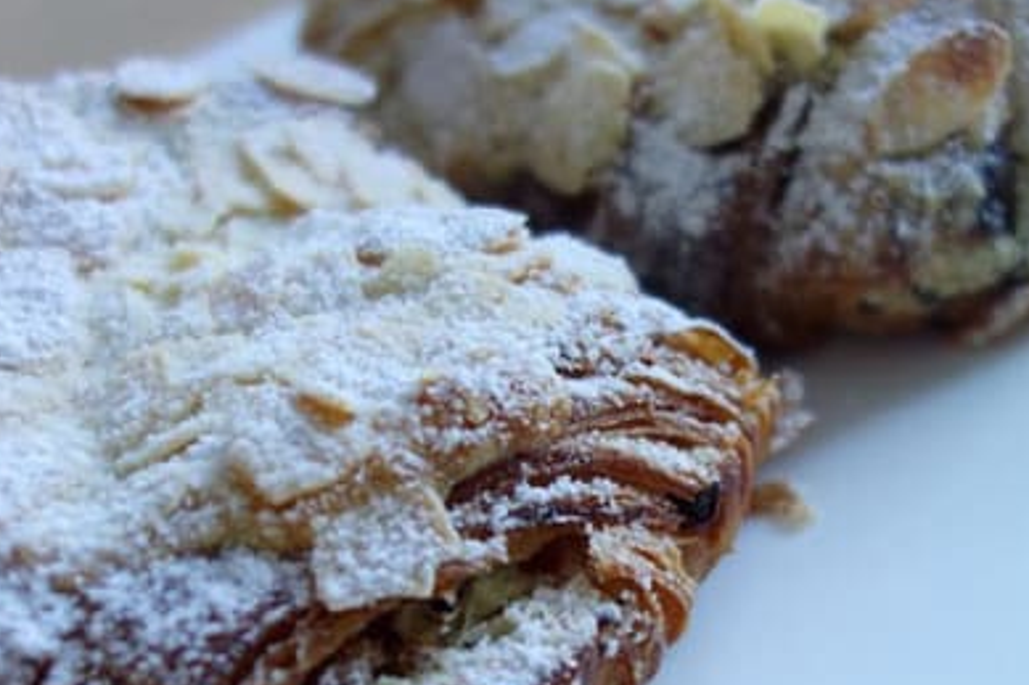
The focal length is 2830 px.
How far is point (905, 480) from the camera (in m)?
0.28
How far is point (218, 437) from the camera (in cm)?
24.3
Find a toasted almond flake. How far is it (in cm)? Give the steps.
Position in the image: (318, 80)
Opposite edges: (255, 67), (376, 91)
Apparent span = √((376 - 255)² + (91 - 67)²) = 123 px
Physical span ≈ 1.3 cm
Depth = focal length · physical span / apparent span = 2830 · 1.3 / 123 = 29.9 cm
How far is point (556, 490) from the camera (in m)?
0.25
